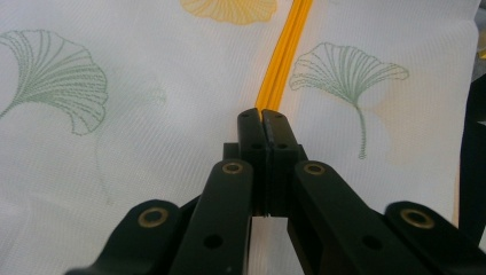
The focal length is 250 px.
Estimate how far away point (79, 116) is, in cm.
10.6
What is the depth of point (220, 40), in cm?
12.3
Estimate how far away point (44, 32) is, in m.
0.114
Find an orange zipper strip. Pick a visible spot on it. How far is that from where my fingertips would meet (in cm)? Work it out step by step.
Where the fingertips would meet: at (254, 126), depth ~ 10.8 cm
Orange zipper strip: at (283, 63), depth ~ 12.4 cm
Ahead = object depth - fingertip depth = 12.4 - 10.8 = 1.6 cm
Right of the fingertips ~ 1.6 cm
Down from the fingertips ~ -3.2 cm
Distance = sqrt(ahead**2 + right**2 + down**2) = sqrt(1.6**2 + 1.6**2 + (-3.2)**2) = 3.9 cm
